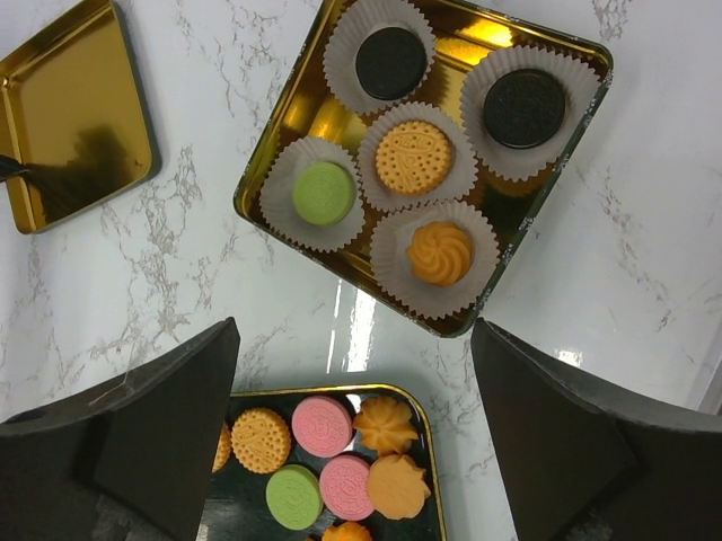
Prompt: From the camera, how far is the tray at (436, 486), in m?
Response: 0.27 m.

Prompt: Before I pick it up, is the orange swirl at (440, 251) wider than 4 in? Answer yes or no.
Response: No.

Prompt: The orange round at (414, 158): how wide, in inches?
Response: 2 in.

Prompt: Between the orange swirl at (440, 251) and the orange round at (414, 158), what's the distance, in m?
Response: 0.06 m.

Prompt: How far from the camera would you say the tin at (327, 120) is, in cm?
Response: 31 cm.

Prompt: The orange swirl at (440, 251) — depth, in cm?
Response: 27 cm.

